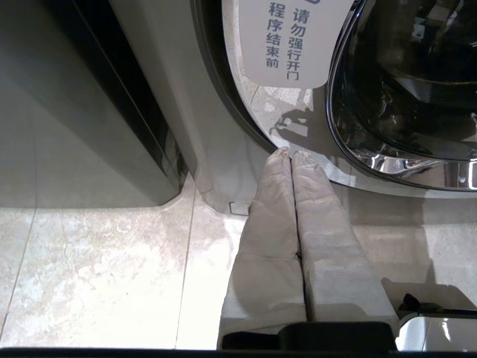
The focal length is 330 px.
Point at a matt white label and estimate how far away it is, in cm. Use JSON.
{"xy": [285, 44], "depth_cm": 17.4}
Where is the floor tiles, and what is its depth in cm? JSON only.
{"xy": [91, 268], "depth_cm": 67.3}
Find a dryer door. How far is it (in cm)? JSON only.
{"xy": [439, 99], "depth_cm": 25.1}
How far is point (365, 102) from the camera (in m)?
0.26
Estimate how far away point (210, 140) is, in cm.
32.3
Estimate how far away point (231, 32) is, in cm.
17.3
